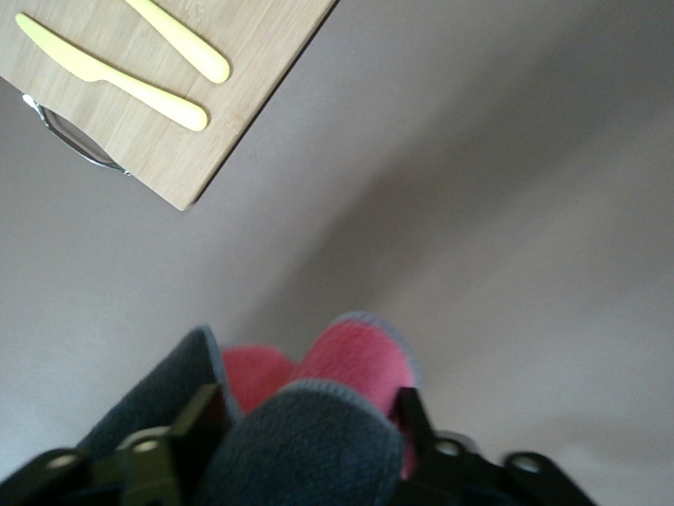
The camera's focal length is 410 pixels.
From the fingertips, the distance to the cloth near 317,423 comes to 48 mm.
